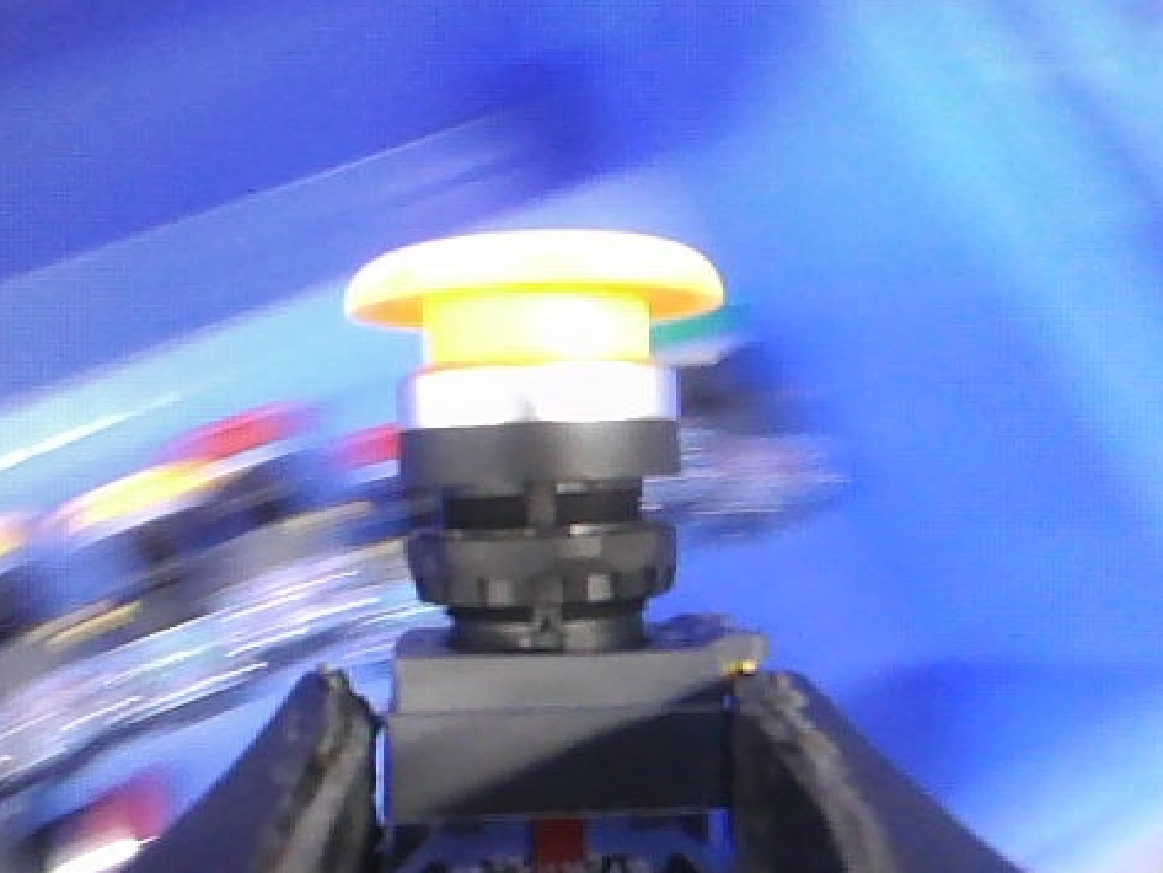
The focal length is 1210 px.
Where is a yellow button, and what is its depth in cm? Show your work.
Pixel: (497, 298)
Edge pixels: (345, 301), (721, 291)
Span in pixels = sqrt((721 - 345)**2 + (301 - 291)**2) = 376 px
Actual span ~ 3.8 cm
Depth = focal length * actual span / span in pixels = 1210 * 3.8 / 376 = 12.2 cm
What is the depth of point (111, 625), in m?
0.362
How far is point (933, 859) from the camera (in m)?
0.079
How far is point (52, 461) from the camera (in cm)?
40.8
